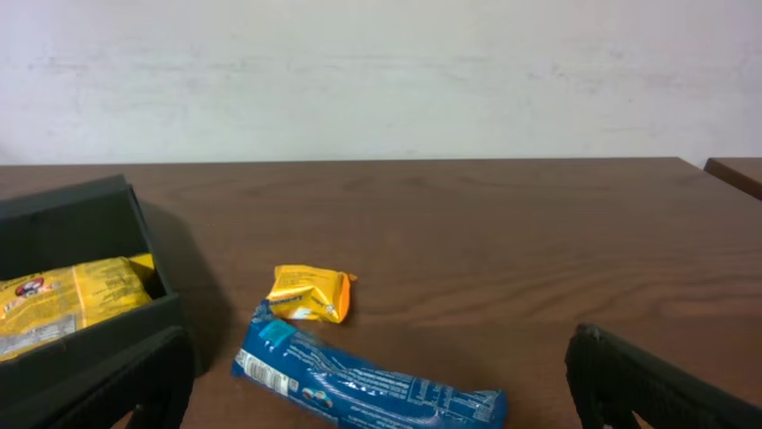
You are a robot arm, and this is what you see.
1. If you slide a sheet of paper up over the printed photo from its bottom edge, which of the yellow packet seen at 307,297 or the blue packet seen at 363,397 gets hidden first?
the blue packet
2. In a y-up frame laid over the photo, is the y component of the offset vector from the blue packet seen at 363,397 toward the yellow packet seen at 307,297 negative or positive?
positive
